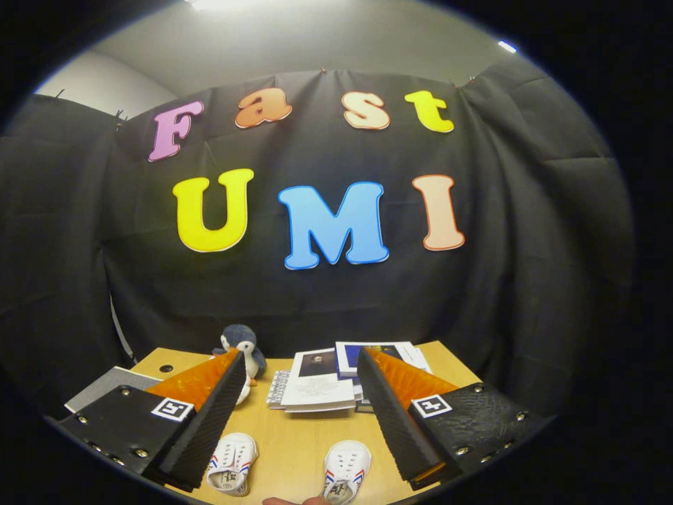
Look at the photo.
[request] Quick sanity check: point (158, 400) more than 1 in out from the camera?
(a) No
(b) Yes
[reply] (b) Yes
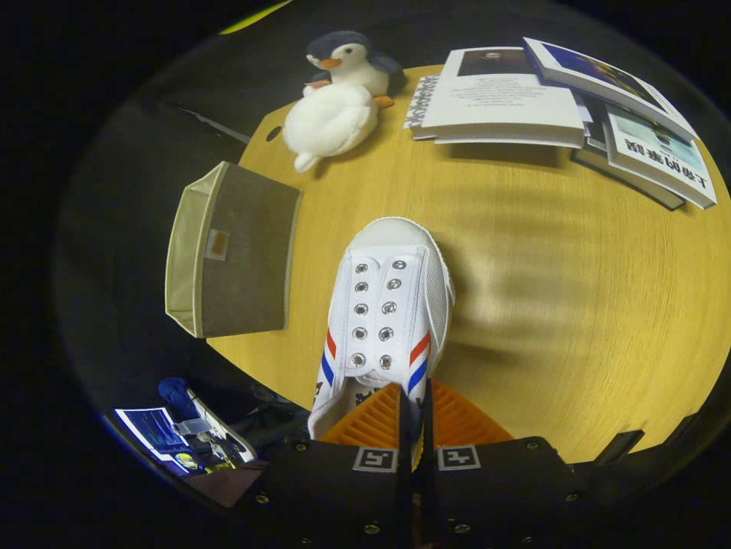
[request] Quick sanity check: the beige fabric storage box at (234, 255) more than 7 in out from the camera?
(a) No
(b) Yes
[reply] (b) Yes
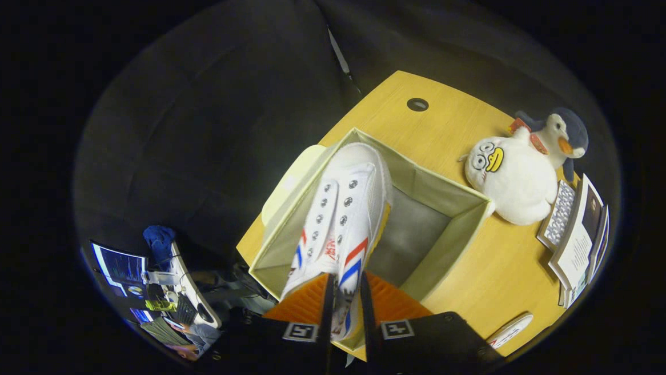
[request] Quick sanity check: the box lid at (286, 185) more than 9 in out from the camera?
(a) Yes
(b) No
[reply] (a) Yes
